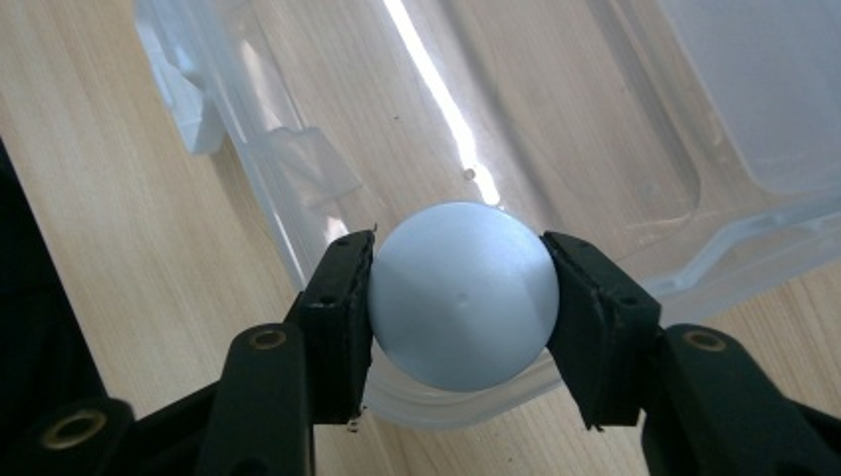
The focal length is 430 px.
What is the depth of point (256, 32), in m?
0.233
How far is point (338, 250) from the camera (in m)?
0.094
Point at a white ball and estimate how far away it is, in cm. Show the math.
Position in the image: (463, 292)
Edge pixels: (464, 203), (464, 391)
Span in pixels = 391 - 203 = 188 px
Actual span ~ 3.9 cm
Depth = focal length * actual span / span in pixels = 430 * 3.9 / 188 = 8.9 cm
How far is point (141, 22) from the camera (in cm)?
18.0
